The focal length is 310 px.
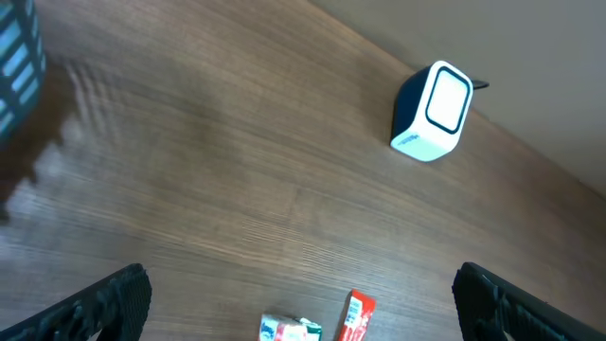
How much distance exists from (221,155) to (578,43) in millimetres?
528

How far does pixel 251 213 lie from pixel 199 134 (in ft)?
0.335

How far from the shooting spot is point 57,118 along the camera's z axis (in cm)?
27.3

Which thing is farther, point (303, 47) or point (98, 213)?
point (303, 47)

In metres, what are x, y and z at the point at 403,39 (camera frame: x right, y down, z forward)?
(0.161, -0.212, 0.490)

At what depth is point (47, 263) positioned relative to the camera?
248mm

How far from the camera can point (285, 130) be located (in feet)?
1.261

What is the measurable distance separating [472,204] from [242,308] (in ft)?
1.395

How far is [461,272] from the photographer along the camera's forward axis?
9.3cm

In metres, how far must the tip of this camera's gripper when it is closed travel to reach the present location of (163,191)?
0.248

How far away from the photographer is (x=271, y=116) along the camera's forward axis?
0.379 m

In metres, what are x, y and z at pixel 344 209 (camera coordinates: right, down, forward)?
(0.052, 0.049, 0.399)

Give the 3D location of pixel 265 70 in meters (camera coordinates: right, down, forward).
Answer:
(-0.049, -0.129, 0.391)

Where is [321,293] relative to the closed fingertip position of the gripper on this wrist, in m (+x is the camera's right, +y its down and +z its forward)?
(0.022, 0.108, 0.262)

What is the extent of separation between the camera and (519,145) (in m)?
0.656

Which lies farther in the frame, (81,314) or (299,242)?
(299,242)

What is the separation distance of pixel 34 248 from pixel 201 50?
250mm

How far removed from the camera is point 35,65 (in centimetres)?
21.9

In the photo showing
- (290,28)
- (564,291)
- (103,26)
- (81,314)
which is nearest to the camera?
(81,314)

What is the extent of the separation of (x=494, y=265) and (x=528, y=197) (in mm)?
204

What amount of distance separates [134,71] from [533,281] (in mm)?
722

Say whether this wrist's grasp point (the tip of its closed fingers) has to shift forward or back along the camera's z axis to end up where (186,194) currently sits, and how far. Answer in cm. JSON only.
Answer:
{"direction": "forward", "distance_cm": 21.6}

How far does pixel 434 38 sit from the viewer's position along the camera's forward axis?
47.9cm

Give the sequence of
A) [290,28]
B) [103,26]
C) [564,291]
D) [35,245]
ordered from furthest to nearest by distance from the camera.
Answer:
[564,291] → [290,28] → [103,26] → [35,245]

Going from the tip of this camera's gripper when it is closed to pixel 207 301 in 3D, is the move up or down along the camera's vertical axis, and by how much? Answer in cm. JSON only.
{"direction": "down", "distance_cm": 9.3}

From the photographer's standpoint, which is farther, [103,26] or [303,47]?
[303,47]

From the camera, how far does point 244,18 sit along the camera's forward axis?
1.290ft
